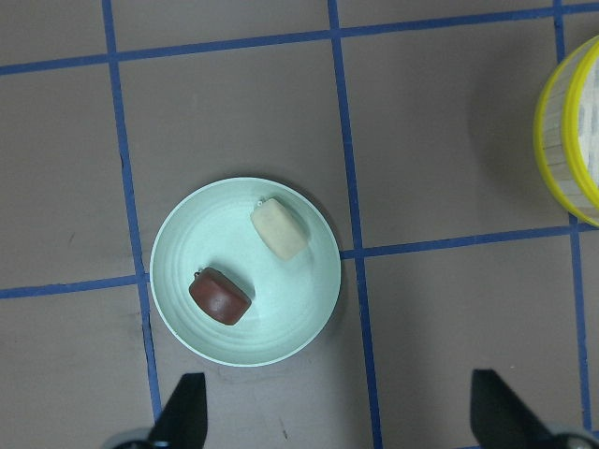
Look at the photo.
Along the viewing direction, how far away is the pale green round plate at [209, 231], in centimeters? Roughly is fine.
48cm
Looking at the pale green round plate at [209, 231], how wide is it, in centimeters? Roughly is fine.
20cm
